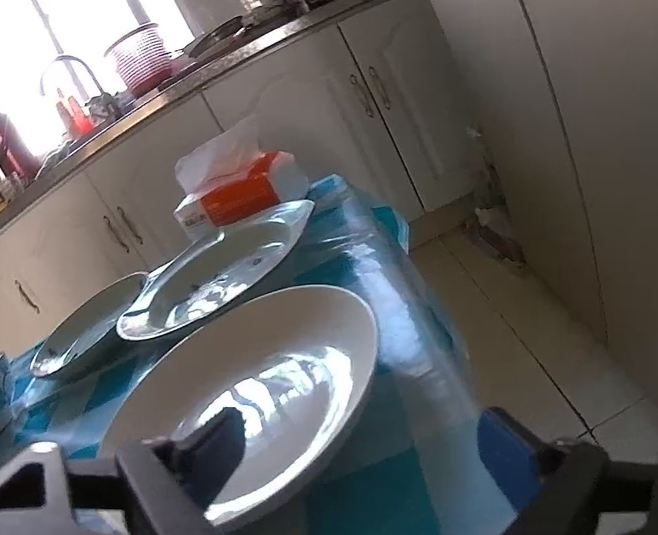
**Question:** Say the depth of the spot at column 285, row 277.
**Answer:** 39 centimeters

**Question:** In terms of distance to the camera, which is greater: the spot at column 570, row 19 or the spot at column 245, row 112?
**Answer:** The spot at column 245, row 112

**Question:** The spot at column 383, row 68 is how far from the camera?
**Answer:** 121 centimeters

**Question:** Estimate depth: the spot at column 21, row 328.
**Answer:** 135 centimeters

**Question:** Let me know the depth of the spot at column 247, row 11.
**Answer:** 149 centimeters

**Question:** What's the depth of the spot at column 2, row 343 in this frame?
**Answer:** 136 centimeters

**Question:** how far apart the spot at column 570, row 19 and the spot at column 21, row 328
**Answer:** 157 centimeters

